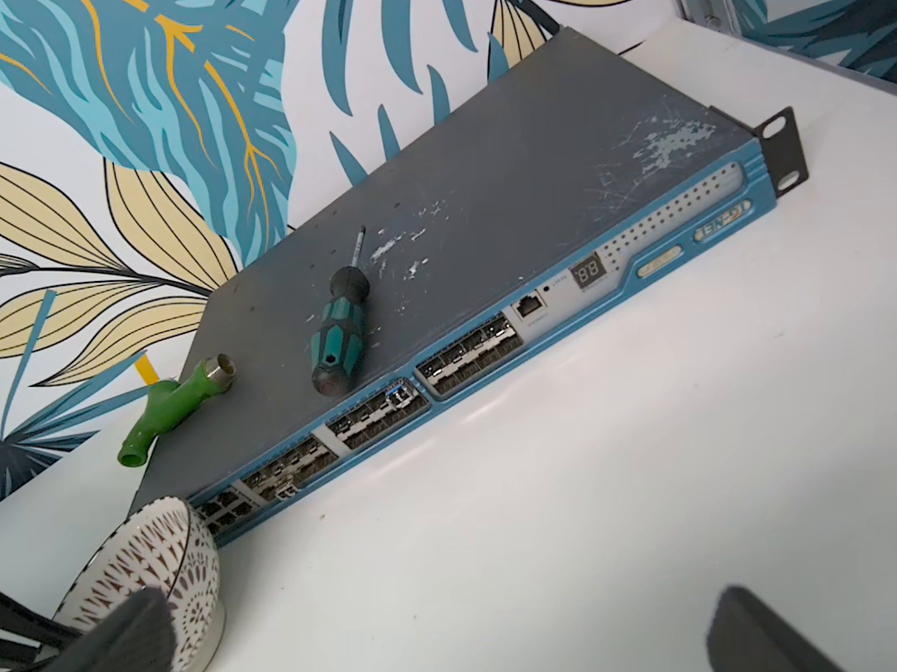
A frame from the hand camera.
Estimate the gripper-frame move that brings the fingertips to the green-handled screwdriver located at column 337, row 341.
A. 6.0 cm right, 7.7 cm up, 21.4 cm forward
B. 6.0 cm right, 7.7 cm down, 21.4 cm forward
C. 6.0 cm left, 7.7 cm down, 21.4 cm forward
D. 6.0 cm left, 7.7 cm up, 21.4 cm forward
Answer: C
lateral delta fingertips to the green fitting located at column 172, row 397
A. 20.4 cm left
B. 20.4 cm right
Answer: A
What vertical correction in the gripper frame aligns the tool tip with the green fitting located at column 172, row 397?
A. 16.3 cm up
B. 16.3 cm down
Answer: B
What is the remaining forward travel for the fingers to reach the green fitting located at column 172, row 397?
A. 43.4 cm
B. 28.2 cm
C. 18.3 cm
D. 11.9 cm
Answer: B
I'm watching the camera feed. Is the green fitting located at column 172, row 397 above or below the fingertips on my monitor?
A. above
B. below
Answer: A
